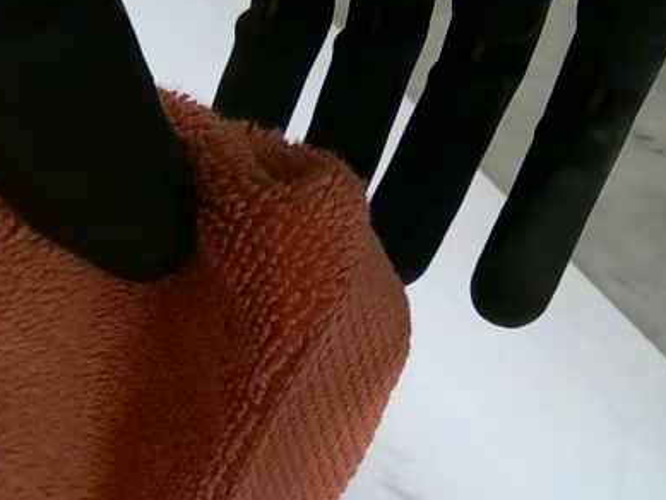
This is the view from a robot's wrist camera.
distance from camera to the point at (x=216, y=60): 415 mm
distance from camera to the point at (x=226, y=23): 464 mm
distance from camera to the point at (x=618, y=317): 583 mm
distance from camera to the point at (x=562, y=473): 346 mm
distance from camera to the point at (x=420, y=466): 279 mm
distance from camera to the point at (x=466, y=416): 325 mm
